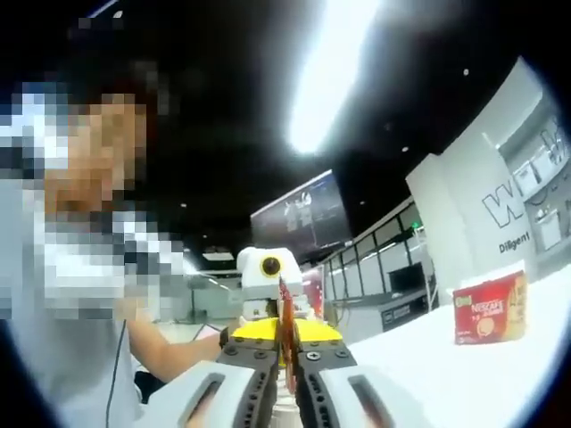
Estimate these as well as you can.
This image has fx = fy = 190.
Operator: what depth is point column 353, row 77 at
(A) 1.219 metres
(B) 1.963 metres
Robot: A
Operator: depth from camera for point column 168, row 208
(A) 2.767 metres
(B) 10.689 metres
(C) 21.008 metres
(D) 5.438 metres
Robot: A
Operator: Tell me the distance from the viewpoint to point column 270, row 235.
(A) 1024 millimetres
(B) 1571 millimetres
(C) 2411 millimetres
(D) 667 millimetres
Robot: A
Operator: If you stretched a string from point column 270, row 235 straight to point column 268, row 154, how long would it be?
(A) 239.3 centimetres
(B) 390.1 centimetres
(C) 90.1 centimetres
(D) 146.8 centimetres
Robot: D
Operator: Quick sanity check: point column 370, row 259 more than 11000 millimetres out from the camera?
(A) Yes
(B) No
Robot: B
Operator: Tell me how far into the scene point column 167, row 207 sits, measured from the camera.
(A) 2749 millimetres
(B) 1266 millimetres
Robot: A
